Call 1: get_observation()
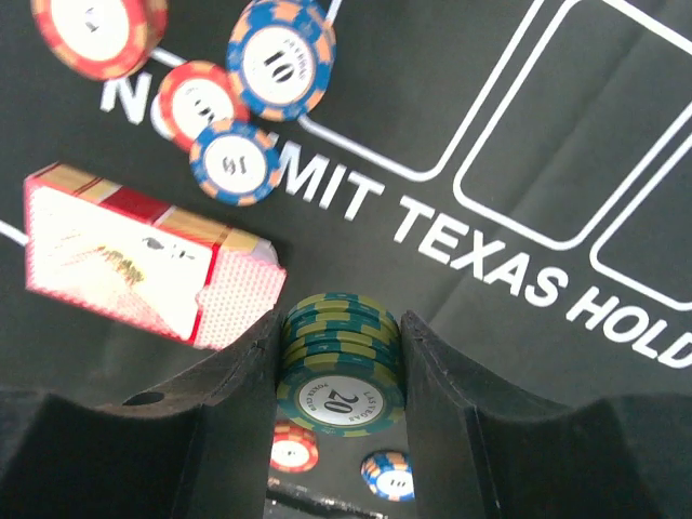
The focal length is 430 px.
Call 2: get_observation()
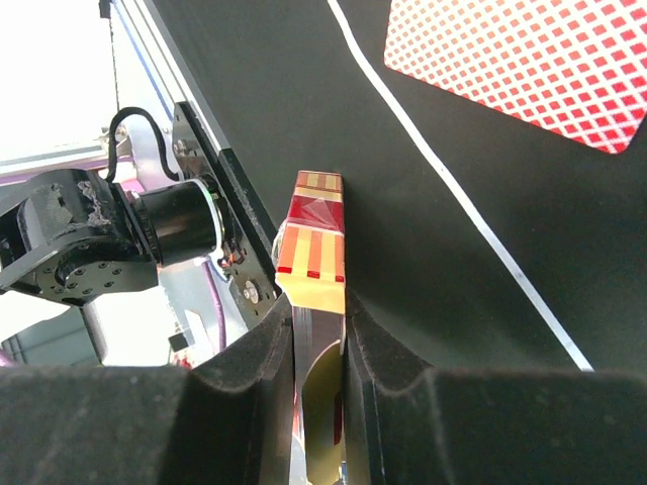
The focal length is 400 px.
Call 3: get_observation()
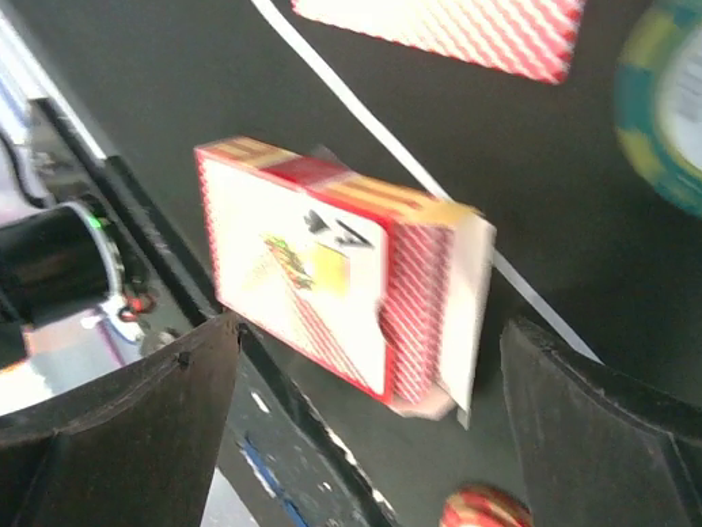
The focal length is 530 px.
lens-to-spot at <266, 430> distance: 0.296 m.
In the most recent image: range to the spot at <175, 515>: 0.106 m.
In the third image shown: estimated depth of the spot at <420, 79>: 0.140 m.
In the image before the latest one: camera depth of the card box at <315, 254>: 0.124 m.
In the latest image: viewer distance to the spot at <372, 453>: 0.224 m.
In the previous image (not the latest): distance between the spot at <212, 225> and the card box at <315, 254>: 0.208 m.
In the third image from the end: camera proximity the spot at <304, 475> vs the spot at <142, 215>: The spot at <142, 215>.
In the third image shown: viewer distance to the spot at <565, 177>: 0.122 m.
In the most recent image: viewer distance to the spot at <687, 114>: 0.081 m.
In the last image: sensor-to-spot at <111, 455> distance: 0.081 m.
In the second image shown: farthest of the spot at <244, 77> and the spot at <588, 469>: The spot at <244, 77>.
